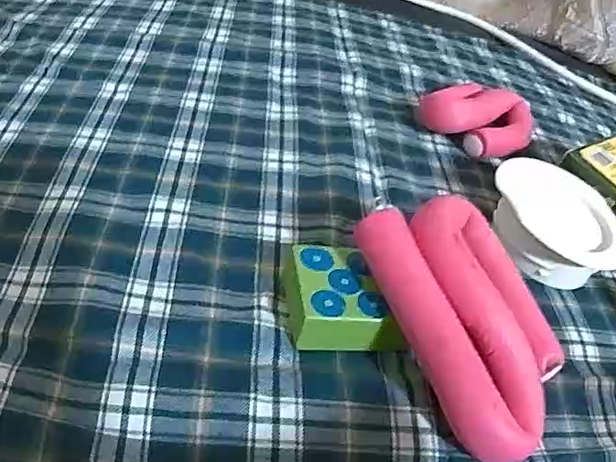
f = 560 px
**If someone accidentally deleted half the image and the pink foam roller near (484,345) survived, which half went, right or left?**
left

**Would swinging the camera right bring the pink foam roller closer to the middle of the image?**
yes

